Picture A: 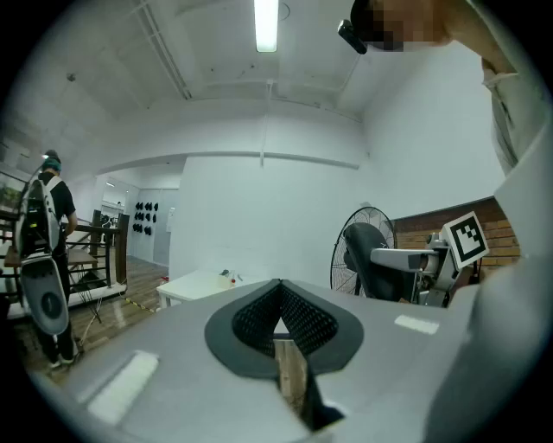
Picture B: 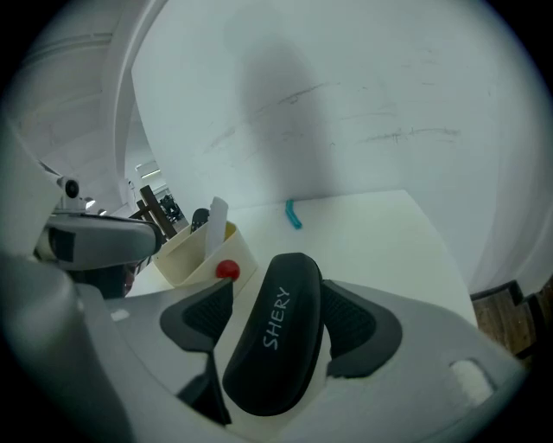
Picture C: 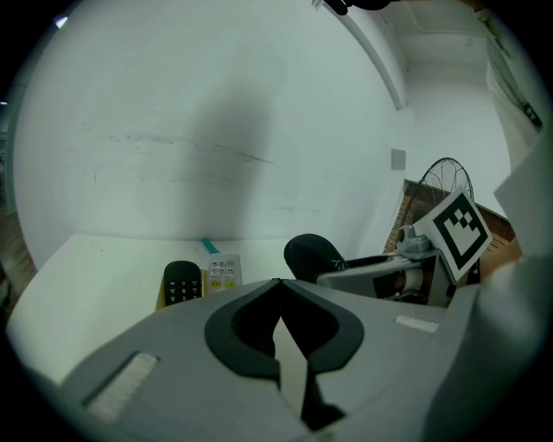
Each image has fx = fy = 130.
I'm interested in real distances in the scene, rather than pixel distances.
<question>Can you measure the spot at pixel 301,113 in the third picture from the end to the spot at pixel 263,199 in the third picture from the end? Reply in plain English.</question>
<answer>It comes to 1.33 metres.</answer>
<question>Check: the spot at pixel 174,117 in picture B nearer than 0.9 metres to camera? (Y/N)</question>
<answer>Y.</answer>
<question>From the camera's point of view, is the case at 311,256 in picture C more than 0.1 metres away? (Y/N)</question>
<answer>Y.</answer>
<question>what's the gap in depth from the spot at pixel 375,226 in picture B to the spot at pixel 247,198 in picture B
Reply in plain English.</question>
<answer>Just about 0.29 metres.</answer>
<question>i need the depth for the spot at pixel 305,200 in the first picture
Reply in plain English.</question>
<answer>That's 1.36 metres.</answer>
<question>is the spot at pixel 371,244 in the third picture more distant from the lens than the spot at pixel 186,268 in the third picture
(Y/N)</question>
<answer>Y.</answer>
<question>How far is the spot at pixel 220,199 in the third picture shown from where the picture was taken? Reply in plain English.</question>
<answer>About 0.37 metres from the camera.</answer>
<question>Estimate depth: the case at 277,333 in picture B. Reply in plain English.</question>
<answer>About 0.07 metres from the camera.</answer>
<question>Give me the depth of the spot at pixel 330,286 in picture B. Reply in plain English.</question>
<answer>Roughly 0.09 metres.</answer>
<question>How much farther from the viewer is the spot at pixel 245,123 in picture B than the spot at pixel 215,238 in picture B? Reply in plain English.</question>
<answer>About 0.17 metres further away.</answer>
